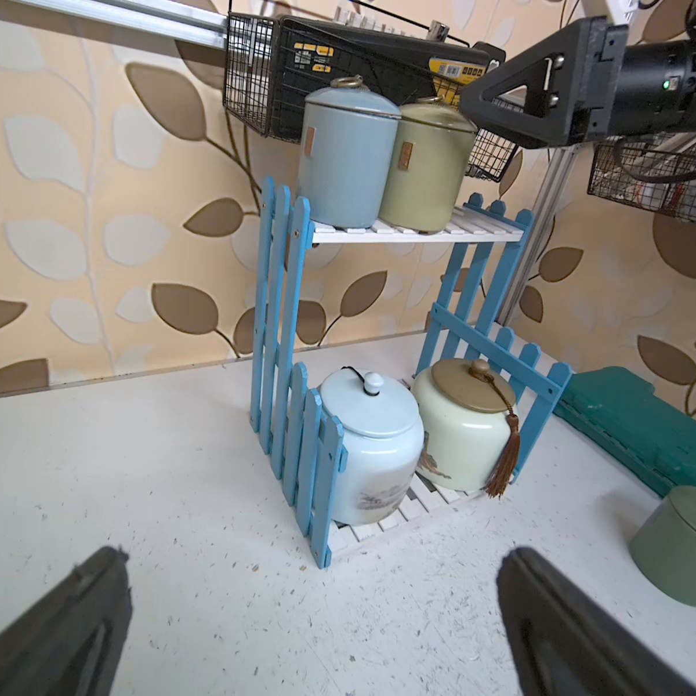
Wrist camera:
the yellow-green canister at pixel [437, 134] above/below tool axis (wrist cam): 89 mm up
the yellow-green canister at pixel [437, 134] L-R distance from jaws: 101 mm right
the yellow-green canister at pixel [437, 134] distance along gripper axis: 306 mm
